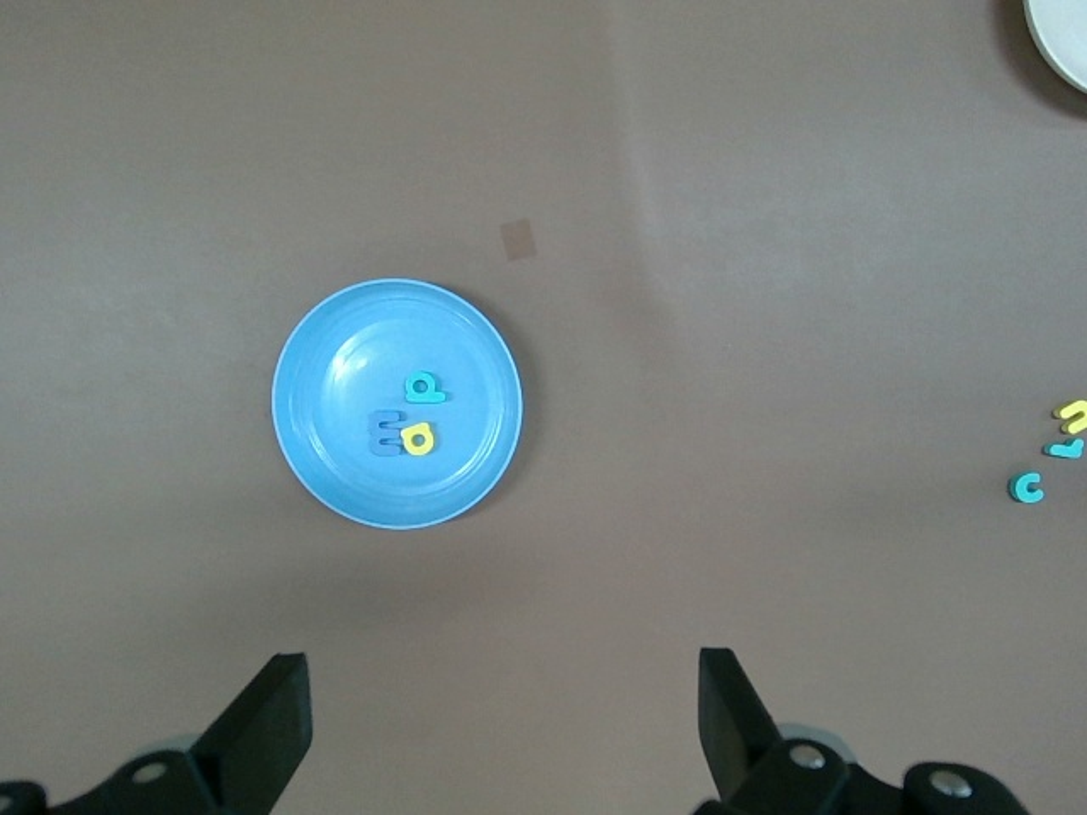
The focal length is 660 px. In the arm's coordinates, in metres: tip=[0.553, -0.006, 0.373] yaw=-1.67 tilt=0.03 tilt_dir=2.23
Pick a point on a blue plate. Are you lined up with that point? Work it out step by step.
Blue plate: pixel (332, 433)
Where the gripper would land: (548, 439)
Gap right in the picture ≈ -0.176 m
Gap up in the picture ≈ 0.009 m
Picture right, in the arm's axes = (cos(yaw), sin(yaw)) = (cos(-1.67), sin(-1.67)) = (-0.099, -0.995)
Picture up, in the arm's axes = (-sin(yaw), cos(yaw)) = (0.995, -0.099)
Move = gap right · picture right + gap up · picture up = -0.176 · (-0.099, -0.995) + 0.009 · (0.995, -0.099) = (0.026, 0.174) m
Target = tip + move = (0.553, -0.006) + (0.026, 0.174) = (0.579, 0.168) m
Distance to move = √(0.026² + 0.174²) = 0.176 m
Lined up (within 0.02 m)? 0.176 ≥ 0.02, so no
